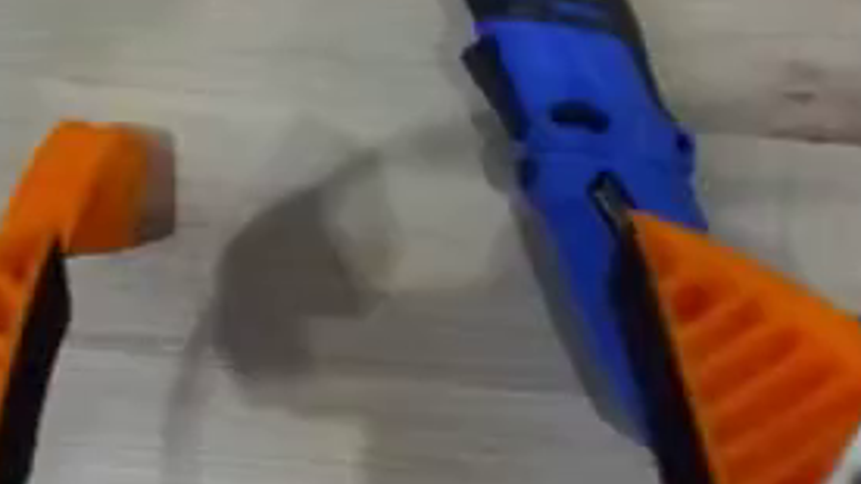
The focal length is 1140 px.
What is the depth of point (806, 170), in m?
0.384
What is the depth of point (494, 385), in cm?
38.7
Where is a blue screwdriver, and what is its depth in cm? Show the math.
Pixel: (559, 85)
Opposite edges: (515, 163), (668, 109)
Span in the image = √((668 - 515)² + (163 - 109)²) = 162 px
Actual span ≈ 5.0 cm
Distance from the camera = focal length × actual span / span in the image = 1140 × 5.0 / 162 = 35.2 cm
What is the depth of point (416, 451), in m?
0.388
